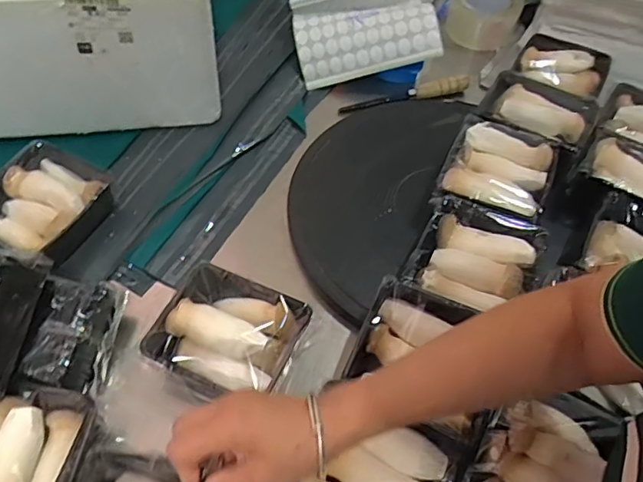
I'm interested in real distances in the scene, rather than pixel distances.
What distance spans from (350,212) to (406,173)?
10.0 centimetres

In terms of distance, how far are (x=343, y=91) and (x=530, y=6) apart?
0.332 m

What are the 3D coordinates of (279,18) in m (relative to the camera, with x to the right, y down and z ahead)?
(-0.071, -0.376, 0.917)

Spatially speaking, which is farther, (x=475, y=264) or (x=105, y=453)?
(x=475, y=264)

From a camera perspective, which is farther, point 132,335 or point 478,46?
point 478,46

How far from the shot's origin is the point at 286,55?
0.840m

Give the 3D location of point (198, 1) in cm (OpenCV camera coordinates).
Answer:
(-13.7, -26.6, 60.4)

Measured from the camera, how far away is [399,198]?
69.7 cm

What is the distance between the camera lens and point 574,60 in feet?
2.642

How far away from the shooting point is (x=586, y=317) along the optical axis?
0.395 meters

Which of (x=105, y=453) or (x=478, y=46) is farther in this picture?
(x=478, y=46)

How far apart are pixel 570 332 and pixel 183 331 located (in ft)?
1.178

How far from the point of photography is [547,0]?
0.838m

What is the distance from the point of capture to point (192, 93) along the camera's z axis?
724 millimetres

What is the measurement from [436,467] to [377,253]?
0.838 ft

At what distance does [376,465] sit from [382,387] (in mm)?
133

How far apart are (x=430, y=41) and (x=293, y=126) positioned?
0.780ft

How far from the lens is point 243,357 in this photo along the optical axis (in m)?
0.538

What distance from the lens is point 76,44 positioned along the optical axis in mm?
633

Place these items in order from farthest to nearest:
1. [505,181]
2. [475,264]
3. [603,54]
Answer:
[603,54] > [505,181] > [475,264]

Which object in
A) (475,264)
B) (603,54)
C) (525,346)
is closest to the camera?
(525,346)

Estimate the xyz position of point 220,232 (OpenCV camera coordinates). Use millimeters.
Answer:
(-130, -11, 698)

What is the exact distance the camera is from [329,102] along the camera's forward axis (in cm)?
82.6
